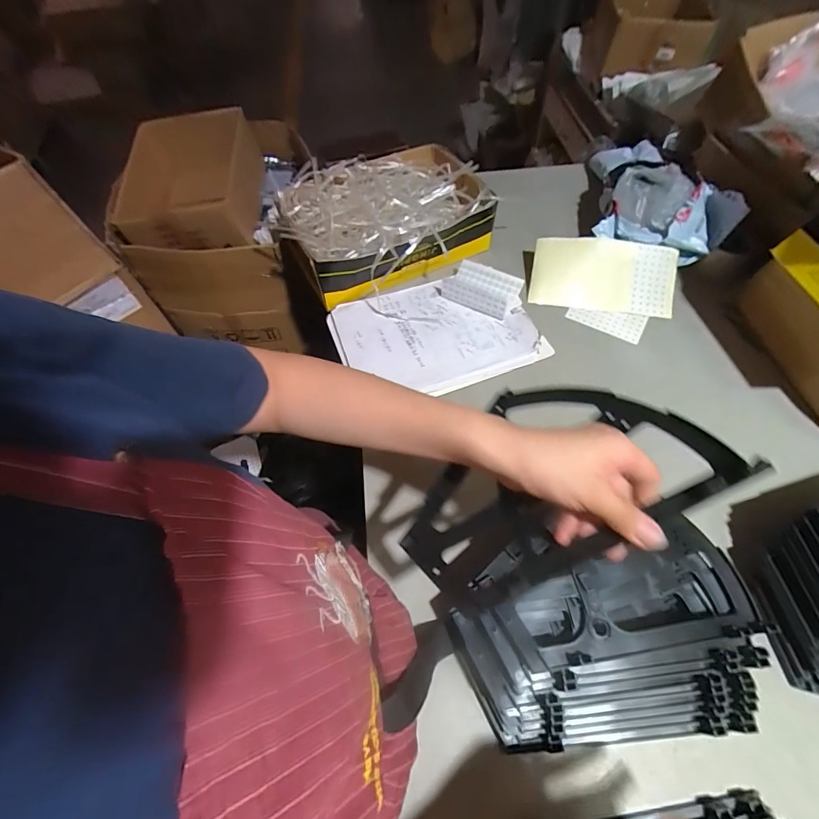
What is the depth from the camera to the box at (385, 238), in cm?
75.4
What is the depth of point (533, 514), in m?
0.36
